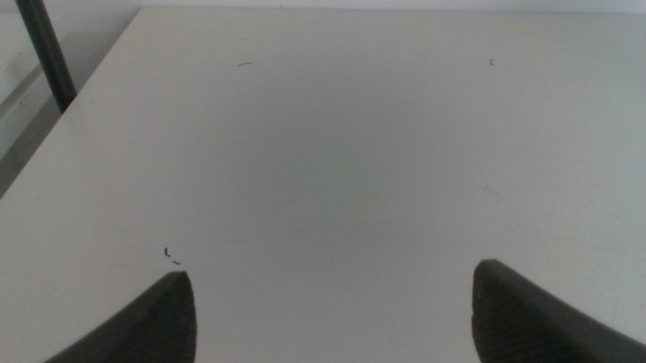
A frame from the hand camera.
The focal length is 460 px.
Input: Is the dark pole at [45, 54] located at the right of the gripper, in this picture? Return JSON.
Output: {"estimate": false}
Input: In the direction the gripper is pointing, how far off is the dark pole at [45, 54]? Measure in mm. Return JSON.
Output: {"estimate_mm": 298}
